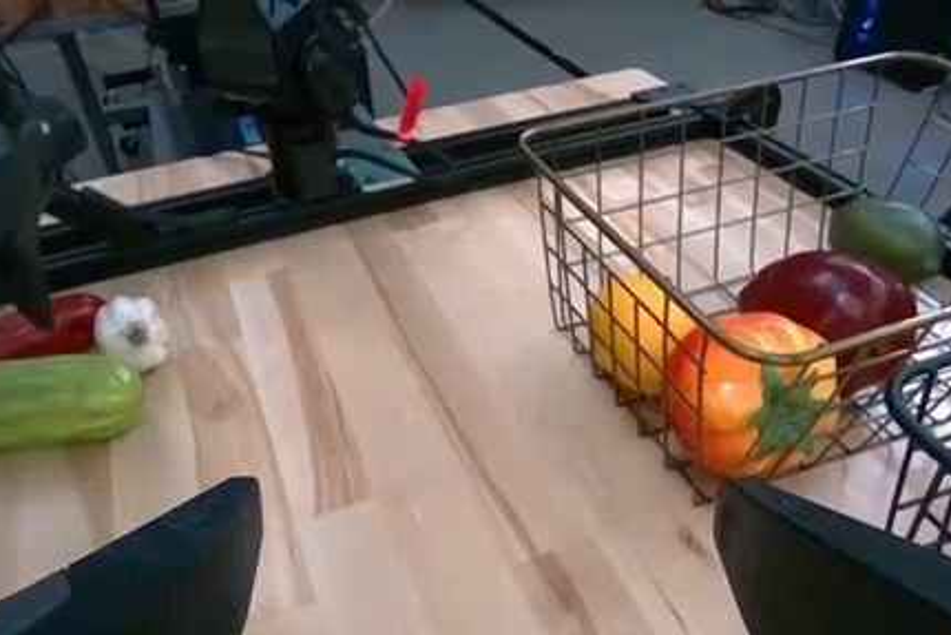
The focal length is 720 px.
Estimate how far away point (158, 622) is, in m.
0.074
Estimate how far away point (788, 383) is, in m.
0.316
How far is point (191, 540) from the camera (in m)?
0.083
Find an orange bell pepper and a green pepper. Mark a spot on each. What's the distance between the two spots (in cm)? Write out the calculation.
Orange bell pepper: at (759, 421), depth ≈ 31.7 cm
Green pepper: at (51, 399), depth ≈ 38.6 cm
Difference in the image plane ≈ 34.9 cm
Depth difference = 38.6 - 31.7 = 6.9 cm
Total distance = √(difference in the image plane² + depth difference²) = √(34.9² + 6.9²) = 35.6 cm
